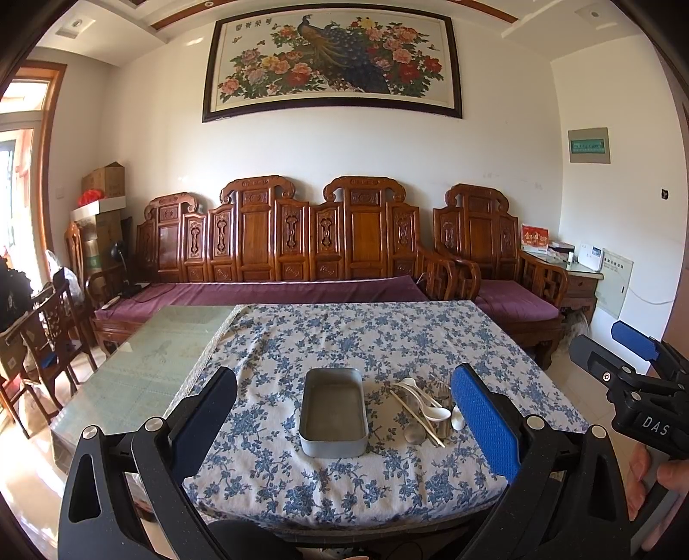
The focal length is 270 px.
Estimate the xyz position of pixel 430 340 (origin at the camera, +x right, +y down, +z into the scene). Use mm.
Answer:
(267, 147, 783)

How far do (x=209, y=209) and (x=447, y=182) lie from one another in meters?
1.668

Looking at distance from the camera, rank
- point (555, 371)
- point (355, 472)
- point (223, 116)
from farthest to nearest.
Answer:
1. point (223, 116)
2. point (555, 371)
3. point (355, 472)

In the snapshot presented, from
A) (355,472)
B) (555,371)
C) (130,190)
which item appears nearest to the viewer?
(355,472)

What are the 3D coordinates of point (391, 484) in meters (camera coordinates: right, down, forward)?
(0.080, 0.321, 0.355)

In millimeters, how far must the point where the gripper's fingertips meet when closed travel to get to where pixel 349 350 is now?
629

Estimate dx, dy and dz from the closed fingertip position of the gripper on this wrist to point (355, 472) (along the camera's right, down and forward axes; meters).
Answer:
(0.020, 0.275, 0.251)

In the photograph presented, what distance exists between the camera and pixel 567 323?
4.453ft

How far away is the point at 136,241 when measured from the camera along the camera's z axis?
62.74 inches

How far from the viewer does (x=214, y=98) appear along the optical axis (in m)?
1.324

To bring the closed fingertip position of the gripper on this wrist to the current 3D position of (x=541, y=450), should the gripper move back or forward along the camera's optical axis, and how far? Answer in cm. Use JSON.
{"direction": "back", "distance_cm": 7.9}

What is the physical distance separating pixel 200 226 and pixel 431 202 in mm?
1589

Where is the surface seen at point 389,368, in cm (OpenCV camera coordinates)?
(11.9, 19.6, 66.3)

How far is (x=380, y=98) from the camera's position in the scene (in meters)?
1.384

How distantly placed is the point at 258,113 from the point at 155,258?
1280 mm

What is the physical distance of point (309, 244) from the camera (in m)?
1.637

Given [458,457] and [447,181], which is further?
[447,181]

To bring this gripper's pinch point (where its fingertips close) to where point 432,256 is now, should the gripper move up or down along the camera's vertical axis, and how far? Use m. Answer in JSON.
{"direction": "up", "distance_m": 0.230}

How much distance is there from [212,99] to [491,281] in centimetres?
232.3

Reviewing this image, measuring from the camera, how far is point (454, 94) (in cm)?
134.8

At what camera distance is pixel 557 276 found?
49.01 inches

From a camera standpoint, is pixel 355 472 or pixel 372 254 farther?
pixel 372 254

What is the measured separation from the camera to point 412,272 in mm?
1667

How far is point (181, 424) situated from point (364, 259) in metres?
1.616

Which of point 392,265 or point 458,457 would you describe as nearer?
point 458,457

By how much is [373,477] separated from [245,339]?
578mm

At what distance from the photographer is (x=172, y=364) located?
63.8cm
